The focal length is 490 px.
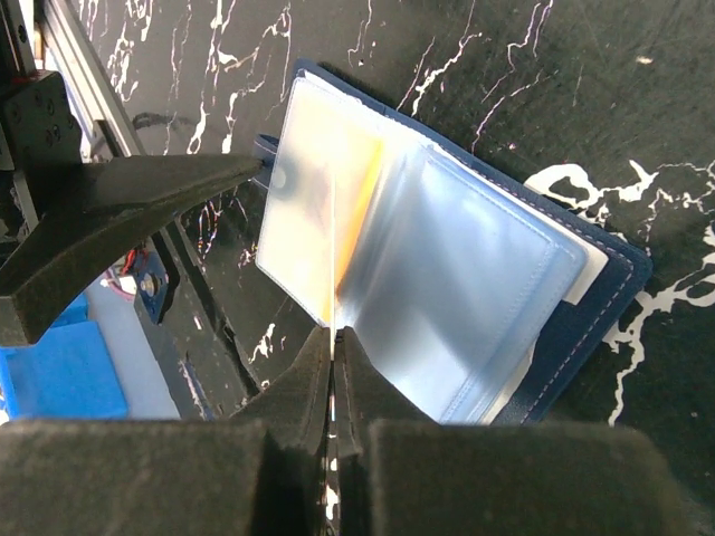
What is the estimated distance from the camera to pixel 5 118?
0.500 ft

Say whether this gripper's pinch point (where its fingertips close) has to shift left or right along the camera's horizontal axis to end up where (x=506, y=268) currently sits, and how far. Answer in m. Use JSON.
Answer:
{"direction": "right", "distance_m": 0.055}

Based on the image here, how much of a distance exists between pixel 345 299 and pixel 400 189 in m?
0.051

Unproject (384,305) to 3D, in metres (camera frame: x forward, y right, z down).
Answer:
(0.175, 0.010, 0.014)

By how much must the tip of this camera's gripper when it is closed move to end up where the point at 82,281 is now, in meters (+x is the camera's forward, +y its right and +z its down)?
(0.014, -0.082, -0.014)

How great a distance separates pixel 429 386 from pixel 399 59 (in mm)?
115

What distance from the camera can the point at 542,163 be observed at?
0.141 metres

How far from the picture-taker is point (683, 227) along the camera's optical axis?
0.118 metres

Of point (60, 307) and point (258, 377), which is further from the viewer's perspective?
point (258, 377)

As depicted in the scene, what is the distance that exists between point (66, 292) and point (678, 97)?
0.183m

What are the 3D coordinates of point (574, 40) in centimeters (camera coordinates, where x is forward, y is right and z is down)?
(12.9, 5.7, -6.0)

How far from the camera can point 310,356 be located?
0.370 feet

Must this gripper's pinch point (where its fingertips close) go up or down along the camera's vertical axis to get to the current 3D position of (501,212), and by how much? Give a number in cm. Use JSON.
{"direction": "up", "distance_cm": 3.5}

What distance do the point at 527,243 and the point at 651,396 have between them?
0.052 m

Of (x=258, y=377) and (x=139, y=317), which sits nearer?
(x=258, y=377)

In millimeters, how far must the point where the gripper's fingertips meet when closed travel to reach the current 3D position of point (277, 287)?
114

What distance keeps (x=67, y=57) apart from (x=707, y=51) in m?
0.577

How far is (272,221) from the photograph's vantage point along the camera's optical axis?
222 millimetres

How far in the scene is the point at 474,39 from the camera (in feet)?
0.494

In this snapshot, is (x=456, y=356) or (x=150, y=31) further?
(x=150, y=31)

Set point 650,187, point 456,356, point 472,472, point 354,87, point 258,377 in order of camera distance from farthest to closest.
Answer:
point 258,377
point 354,87
point 456,356
point 650,187
point 472,472

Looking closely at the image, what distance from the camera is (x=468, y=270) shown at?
0.146 meters

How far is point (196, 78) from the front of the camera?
291 mm

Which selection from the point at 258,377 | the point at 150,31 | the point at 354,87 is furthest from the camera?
the point at 150,31

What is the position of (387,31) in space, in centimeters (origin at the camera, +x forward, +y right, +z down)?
(17.5, 1.1, -8.5)

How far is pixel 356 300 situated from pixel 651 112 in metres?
0.110

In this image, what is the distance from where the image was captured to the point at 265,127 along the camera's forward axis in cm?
24.4
